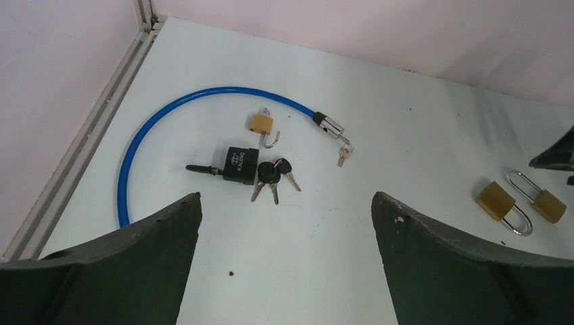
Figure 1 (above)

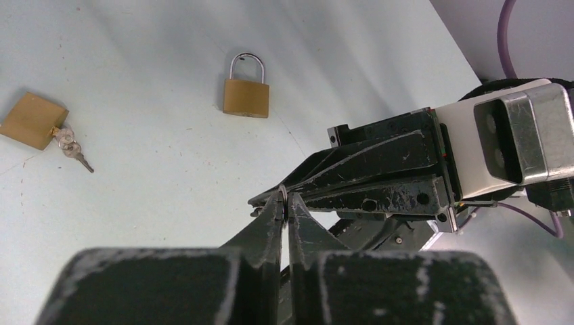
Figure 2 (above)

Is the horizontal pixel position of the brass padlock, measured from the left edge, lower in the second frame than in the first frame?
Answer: Yes
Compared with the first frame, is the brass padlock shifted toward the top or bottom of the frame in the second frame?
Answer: Top
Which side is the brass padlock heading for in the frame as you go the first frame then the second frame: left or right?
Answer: Left
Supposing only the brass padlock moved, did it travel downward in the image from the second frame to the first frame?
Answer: Yes
